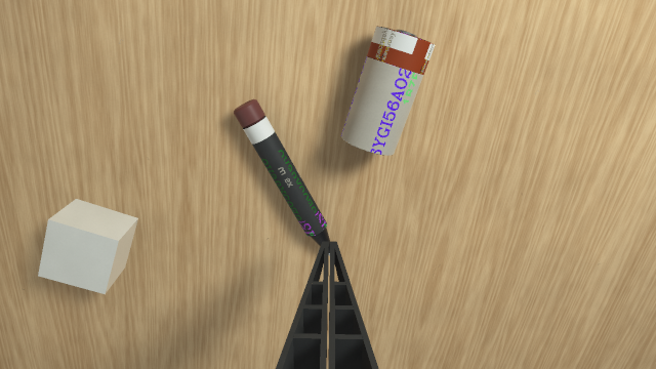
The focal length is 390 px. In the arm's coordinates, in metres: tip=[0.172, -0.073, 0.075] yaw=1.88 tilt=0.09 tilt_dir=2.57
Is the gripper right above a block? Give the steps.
Block: at (86, 246)
Where the gripper would land: (324, 207)
Error right in the picture ≈ -0.112 m
Error up in the picture ≈ -0.007 m
Picture right, in the arm's axes = (cos(yaw), sin(yaw)) = (cos(1.88), sin(1.88)) = (-0.304, 0.953)
Picture up, in the arm's axes = (-sin(yaw), cos(yaw)) = (-0.953, -0.304)
Move = error right × picture right + error up × picture up = -0.112 × (-0.304, 0.953) + (-0.007) × (-0.953, -0.304) = (0.041, -0.105) m
Target = tip + move = (0.172, -0.073) + (0.041, -0.105) = (0.213, -0.178) m
Distance to move = √(0.041² + (-0.105)²) = 0.113 m
Lined up (within 0.02 m)? 0.113 ≥ 0.02, so no
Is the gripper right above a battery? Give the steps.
Battery: at (386, 90)
Where the gripper would land: (324, 207)
Error right in the picture ≈ 0.023 m
Error up in the picture ≈ 0.065 m
Picture right, in the arm's axes = (cos(yaw), sin(yaw)) = (cos(1.88), sin(1.88)) = (-0.304, 0.953)
Picture up, in the arm's axes = (-sin(yaw), cos(yaw)) = (-0.953, -0.304)
Move = error right × picture right + error up × picture up = 0.023 × (-0.304, 0.953) + 0.065 × (-0.953, -0.304) = (-0.069, 0.002) m
Target = tip + move = (0.172, -0.073) + (-0.069, 0.002) = (0.103, -0.071) m
Distance to move = √((-0.069)² + 0.002²) = 0.069 m
Lined up (within 0.02 m)? 0.069 ≥ 0.02, so no
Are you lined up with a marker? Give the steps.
Marker: at (282, 169)
Where the gripper would land: (324, 207)
Error right in the picture ≈ -0.021 m
Error up in the picture ≈ 0.026 m
Picture right, in the arm's axes = (cos(yaw), sin(yaw)) = (cos(1.88), sin(1.88)) = (-0.304, 0.953)
Picture up, in the arm's axes = (-sin(yaw), cos(yaw)) = (-0.953, -0.304)
Move = error right × picture right + error up × picture up = -0.021 × (-0.304, 0.953) + 0.026 × (-0.953, -0.304) = (-0.018, -0.028) m
Target = tip + move = (0.172, -0.073) + (-0.018, -0.028) = (0.154, -0.101) m
Distance to move = √((-0.018)² + (-0.028)²) = 0.033 m
Lined up (within 0.02 m)? 0.033 ≥ 0.02, so no
